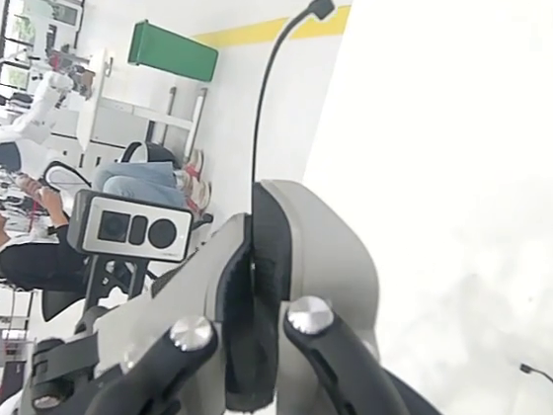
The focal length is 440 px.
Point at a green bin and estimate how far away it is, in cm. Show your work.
Pixel: (156, 48)
Endpoints: (131, 40), (215, 61)
Span in pixels = sqrt((215 - 131)^2 + (61 - 40)^2) = 87 px
Actual span: about 47.5 cm
Depth = focal length * actual span / span in pixels = 440 * 47.5 / 87 = 240.2 cm
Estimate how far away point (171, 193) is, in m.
2.259
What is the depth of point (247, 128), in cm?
206.1
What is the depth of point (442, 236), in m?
0.280
